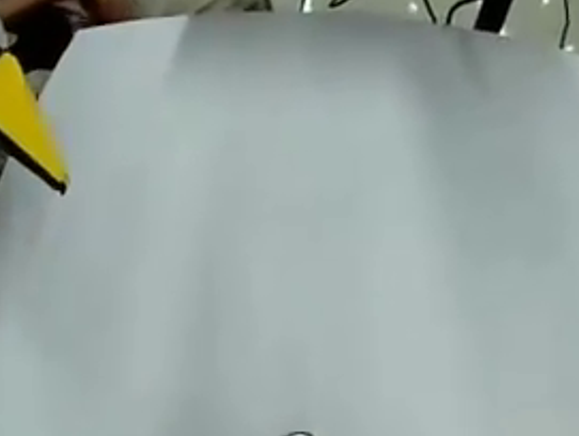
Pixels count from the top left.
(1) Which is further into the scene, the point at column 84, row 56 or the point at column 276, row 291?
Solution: point at column 84, row 56
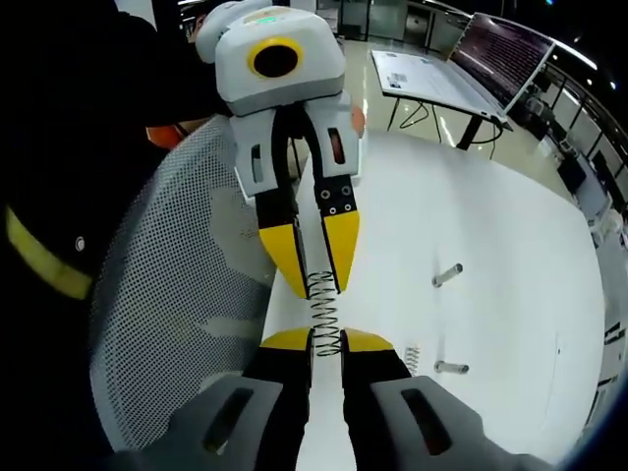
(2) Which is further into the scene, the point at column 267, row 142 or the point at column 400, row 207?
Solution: point at column 400, row 207
